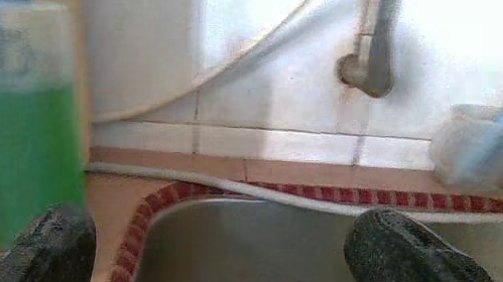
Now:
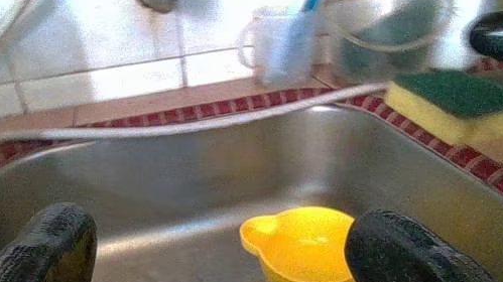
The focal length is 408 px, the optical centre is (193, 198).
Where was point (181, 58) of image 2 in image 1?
[360, 137]
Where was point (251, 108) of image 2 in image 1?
[430, 206]
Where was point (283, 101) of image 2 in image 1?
[467, 207]
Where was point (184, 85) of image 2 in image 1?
[354, 163]
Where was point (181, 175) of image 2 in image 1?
[336, 255]
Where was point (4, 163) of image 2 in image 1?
[177, 202]
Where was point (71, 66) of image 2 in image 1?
[251, 122]
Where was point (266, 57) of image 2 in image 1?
[456, 158]
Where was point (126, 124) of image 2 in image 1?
[299, 192]
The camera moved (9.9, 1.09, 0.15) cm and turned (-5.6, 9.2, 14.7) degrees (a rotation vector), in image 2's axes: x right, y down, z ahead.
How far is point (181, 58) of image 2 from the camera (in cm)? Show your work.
Match in image 1: (360, 137)
Lens distortion: small
With the camera's turn undone = (360, 137) rotated by (5.6, -9.2, -14.7) degrees = (266, 68)
Shift in x = 266 - 181 = 85 px
Pixels from centre = 266 - 193 = 73 px
Depth = (focal length · move right - pixels from centre · move ahead) / shift = (408 · 9.9 - 73 · 0.15) / 85 = (4039.2 - 10.95) / 85 = 4028.25 / 85 = 47.4 cm
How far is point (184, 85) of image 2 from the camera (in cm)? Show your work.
Match in image 1: (354, 163)
Lens distortion: small
With the camera's turn undone = (354, 163) rotated by (5.6, -9.2, -14.7) degrees = (266, 95)
Shift in x = 266 - 184 = 82 px
Pixels from centre = 266 - 193 = 73 px
Depth = (focal length · move right - pixels from centre · move ahead) / shift = (408 · 9.9 - 73 · 0.15) / 82 = (4039.2 - 10.95) / 82 = 4028.25 / 82 = 49.1 cm
